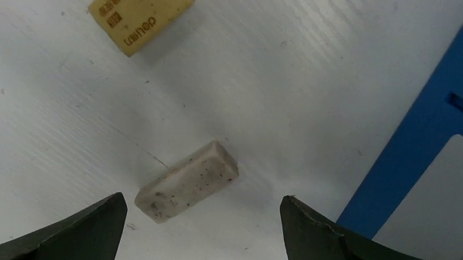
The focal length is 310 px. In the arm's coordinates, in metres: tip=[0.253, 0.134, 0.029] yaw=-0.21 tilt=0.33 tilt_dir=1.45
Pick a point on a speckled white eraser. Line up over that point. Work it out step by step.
Speckled white eraser: at (188, 182)
Spot straight below the gripper: (203, 191)
Offset right in the picture: about -0.007 m
Offset up in the picture: about 0.006 m
Picture right, in the arm's axes = (cos(yaw), sin(yaw)) = (cos(-0.21), sin(-0.21)) = (0.978, -0.208)
Picture up, in the arm's axes = (-sin(yaw), cos(yaw)) = (0.208, 0.978)
Move = offset right * picture right + offset up * picture up = -0.007 * (0.978, -0.208) + 0.006 * (0.208, 0.978) = (-0.006, 0.007) m
Target = tip + move = (0.253, 0.134) + (-0.006, 0.007) = (0.247, 0.141) m
Distance to move = sqrt((-0.006)^2 + 0.007^2) = 0.009 m
Lined up before moving (within 0.02 m)? 0.009 < 0.02, so yes
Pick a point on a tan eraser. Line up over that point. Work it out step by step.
Tan eraser: at (141, 11)
Spot straight below the gripper: (203, 191)
Offset right in the picture: about -0.020 m
Offset up in the picture: about 0.083 m
Picture right, in the arm's axes = (cos(yaw), sin(yaw)) = (cos(-0.21), sin(-0.21)) = (0.978, -0.208)
Picture up, in the arm's axes = (-sin(yaw), cos(yaw)) = (0.208, 0.978)
Move = offset right * picture right + offset up * picture up = -0.020 * (0.978, -0.208) + 0.083 * (0.208, 0.978) = (-0.002, 0.085) m
Target = tip + move = (0.253, 0.134) + (-0.002, 0.085) = (0.251, 0.219) m
Distance to move = sqrt((-0.002)^2 + 0.085^2) = 0.085 m
Lined up before moving (within 0.02 m)? 0.085 >= 0.02, so no
